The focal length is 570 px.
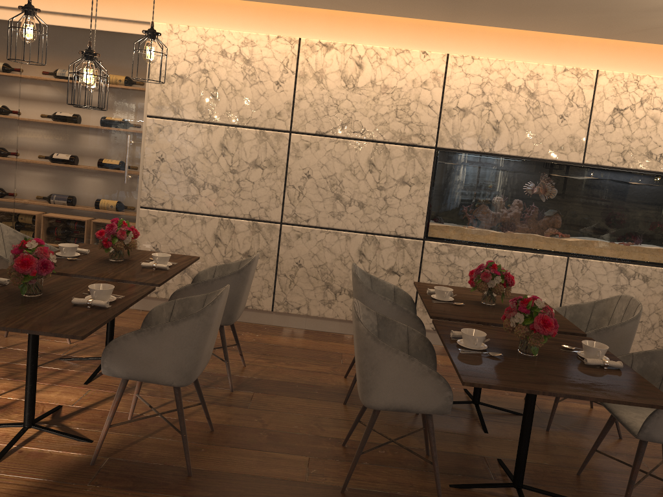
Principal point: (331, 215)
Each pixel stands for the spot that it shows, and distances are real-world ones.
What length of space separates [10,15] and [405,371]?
4560 mm

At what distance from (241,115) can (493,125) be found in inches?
84.0

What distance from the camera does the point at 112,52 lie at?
4913 mm

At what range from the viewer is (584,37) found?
4754 millimetres

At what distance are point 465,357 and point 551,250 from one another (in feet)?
8.69

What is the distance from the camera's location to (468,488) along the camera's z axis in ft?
9.36

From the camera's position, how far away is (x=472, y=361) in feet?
8.55

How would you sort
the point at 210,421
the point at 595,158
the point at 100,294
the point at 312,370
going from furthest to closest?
the point at 595,158, the point at 312,370, the point at 210,421, the point at 100,294

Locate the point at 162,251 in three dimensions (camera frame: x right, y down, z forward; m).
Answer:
(-1.49, 0.32, 5.04)

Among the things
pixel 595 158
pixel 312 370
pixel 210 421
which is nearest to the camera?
pixel 210 421

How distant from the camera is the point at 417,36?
4.80 m

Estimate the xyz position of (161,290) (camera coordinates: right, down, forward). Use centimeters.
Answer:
(-151, 67, 508)

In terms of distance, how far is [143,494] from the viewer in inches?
99.6

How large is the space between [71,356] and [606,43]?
15.7 feet

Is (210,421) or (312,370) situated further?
(312,370)

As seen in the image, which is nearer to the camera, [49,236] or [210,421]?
[210,421]

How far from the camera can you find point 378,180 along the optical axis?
4909 millimetres

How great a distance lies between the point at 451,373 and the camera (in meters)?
4.43

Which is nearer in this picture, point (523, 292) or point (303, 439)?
point (303, 439)

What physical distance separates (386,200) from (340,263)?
672 mm

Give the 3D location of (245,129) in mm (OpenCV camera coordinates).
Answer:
(-739, -731, 4903)

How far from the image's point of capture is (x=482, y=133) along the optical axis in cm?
484

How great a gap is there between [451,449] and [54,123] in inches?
163
